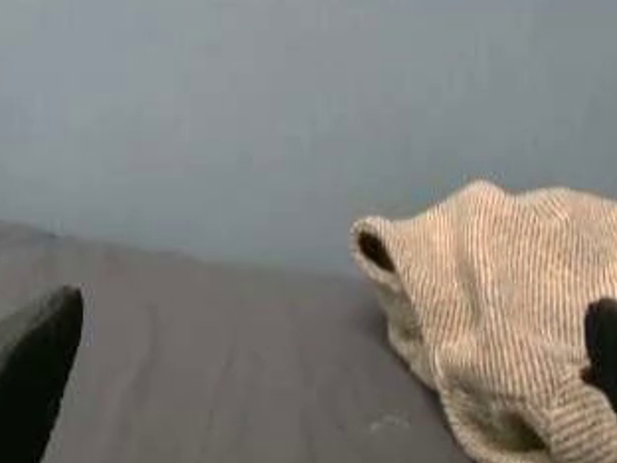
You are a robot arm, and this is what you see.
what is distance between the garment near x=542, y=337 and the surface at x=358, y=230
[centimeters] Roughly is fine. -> 17 cm
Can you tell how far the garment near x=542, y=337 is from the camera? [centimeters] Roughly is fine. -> 46 cm
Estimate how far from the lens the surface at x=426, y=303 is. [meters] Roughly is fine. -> 0.51 m
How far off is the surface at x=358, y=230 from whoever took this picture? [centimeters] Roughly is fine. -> 57 cm
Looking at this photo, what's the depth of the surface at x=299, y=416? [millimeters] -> 489 mm
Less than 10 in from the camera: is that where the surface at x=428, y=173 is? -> no
